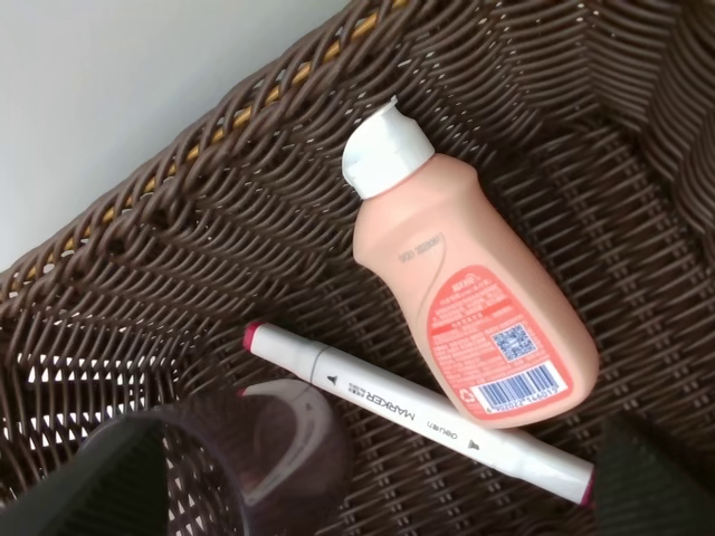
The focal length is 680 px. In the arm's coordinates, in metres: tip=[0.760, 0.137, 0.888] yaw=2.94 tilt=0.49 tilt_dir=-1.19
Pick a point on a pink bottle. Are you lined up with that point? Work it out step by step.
Pink bottle: pixel (470, 302)
Where the gripper would land: (465, 360)
Error right in the picture ≈ 0.004 m
Error up in the picture ≈ 0.020 m
Picture right, in the arm's axes = (cos(yaw), sin(yaw)) = (cos(2.94), sin(2.94)) = (-0.980, 0.200)
Picture up, in the arm's axes = (-sin(yaw), cos(yaw)) = (-0.200, -0.980)
Move = error right · picture right + error up · picture up = 0.004 · (-0.980, 0.200) + 0.020 · (-0.200, -0.980) = (-0.008, -0.019) m
Target = tip + move = (0.760, 0.137) + (-0.008, -0.019) = (0.752, 0.118) m
Distance to move = √((-0.008)² + (-0.019)²) = 0.021 m
Lined up (within 0.02 m)? 0.021 ≥ 0.02, so no
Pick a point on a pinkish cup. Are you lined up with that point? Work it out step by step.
Pinkish cup: pixel (269, 448)
Where the gripper would land: (465, 360)
Error right in the picture ≈ -0.064 m
Error up in the picture ≈ -0.029 m
Picture right, in the arm's axes = (cos(yaw), sin(yaw)) = (cos(2.94), sin(2.94)) = (-0.980, 0.200)
Picture up, in the arm's axes = (-sin(yaw), cos(yaw)) = (-0.200, -0.980)
Move = error right · picture right + error up · picture up = -0.064 · (-0.980, 0.200) + (-0.029) · (-0.200, -0.980) = (0.069, 0.016) m
Target = tip + move = (0.760, 0.137) + (0.069, 0.016) = (0.829, 0.153) m
Distance to move = √(0.069² + 0.016²) = 0.071 m
Lined up (within 0.02 m)? 0.071 ≥ 0.02, so no
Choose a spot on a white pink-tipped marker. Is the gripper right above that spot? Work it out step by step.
White pink-tipped marker: pixel (413, 413)
Where the gripper would land: (465, 360)
Error right in the picture ≈ -0.025 m
Error up in the picture ≈ -0.024 m
Picture right, in the arm's axes = (cos(yaw), sin(yaw)) = (cos(2.94), sin(2.94)) = (-0.980, 0.200)
Picture up, in the arm's axes = (-sin(yaw), cos(yaw)) = (-0.200, -0.980)
Move = error right · picture right + error up · picture up = -0.025 · (-0.980, 0.200) + (-0.024) · (-0.200, -0.980) = (0.029, 0.019) m
Target = tip + move = (0.760, 0.137) + (0.029, 0.019) = (0.789, 0.156) m
Distance to move = √(0.029² + 0.019²) = 0.035 m
Lined up (within 0.02 m)? 0.035 ≥ 0.02, so no
